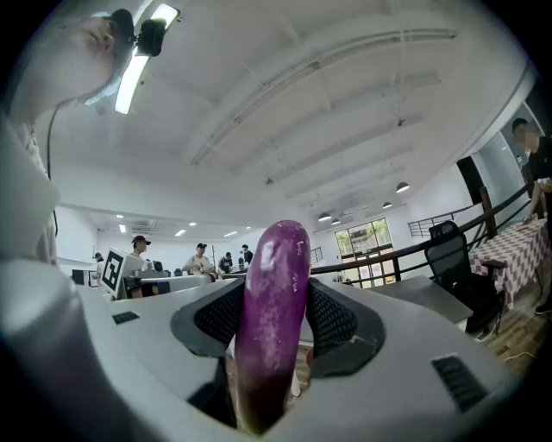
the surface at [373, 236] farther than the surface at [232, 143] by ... 3.97 metres
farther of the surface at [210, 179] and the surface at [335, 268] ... The surface at [210, 179]
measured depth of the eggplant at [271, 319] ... 0.07 metres
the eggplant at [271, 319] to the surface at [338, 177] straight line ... 5.16 metres
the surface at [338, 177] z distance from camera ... 4.46 metres
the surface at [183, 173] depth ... 2.22 metres
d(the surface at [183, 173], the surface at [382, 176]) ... 6.78 metres
